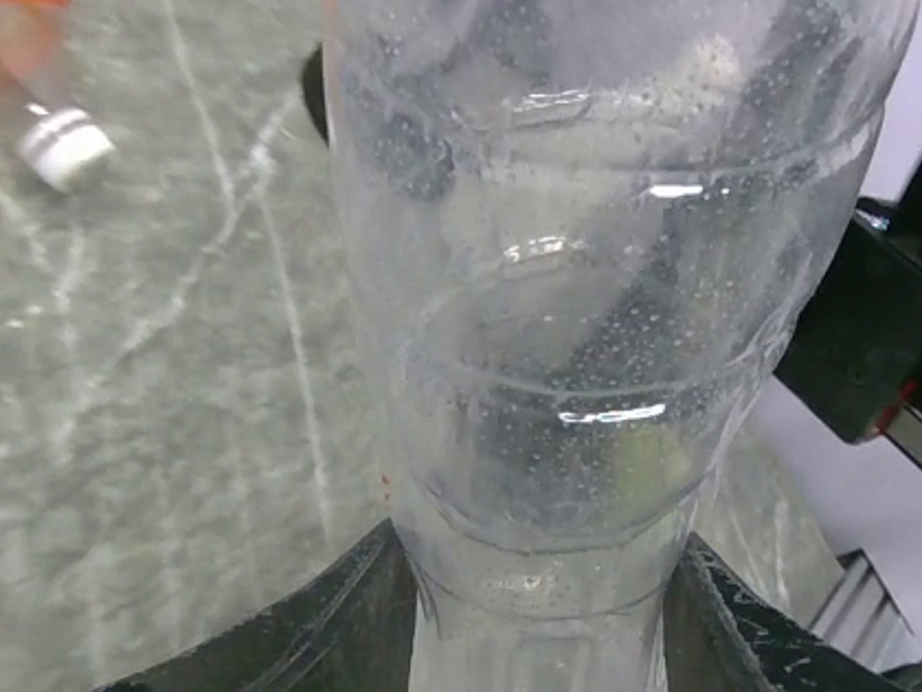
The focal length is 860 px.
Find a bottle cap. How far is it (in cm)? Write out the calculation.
Position in the image: (64, 146)
Opposite edges: (38, 174), (91, 121)
Apparent span = √((91 − 38)² + (174 − 121)²) = 75 px
Physical span ≈ 2.9 cm
Distance = focal length × physical span ÷ apparent span = 860 × 2.9 ÷ 75 = 33.3 cm
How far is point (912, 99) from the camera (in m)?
0.653
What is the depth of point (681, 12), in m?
0.081
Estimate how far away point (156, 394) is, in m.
0.366
